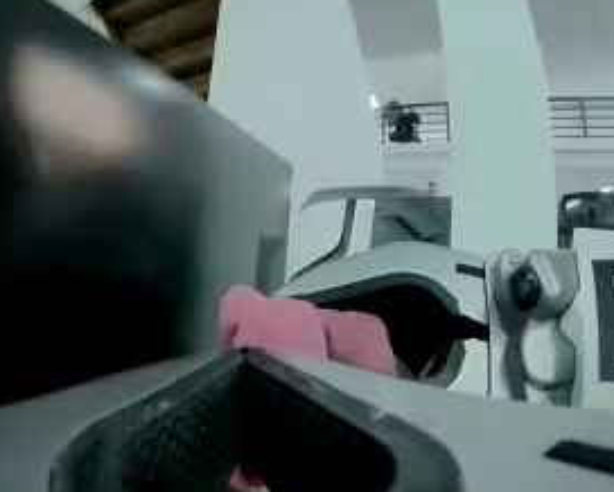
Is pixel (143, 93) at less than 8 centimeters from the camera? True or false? False.
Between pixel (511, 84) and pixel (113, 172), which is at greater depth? I think pixel (511, 84).
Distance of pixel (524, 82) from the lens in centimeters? 65.4 centimeters from the camera.
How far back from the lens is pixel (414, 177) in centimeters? 608.4 centimeters, roughly.
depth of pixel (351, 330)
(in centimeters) It's about 16.2 centimeters away.
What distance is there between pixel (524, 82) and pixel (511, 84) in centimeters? 3.1 centimeters
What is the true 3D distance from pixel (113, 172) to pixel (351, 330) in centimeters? About 13.0 centimeters apart.
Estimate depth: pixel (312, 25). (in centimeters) The camera is 202.0 centimeters from pixel (312, 25).
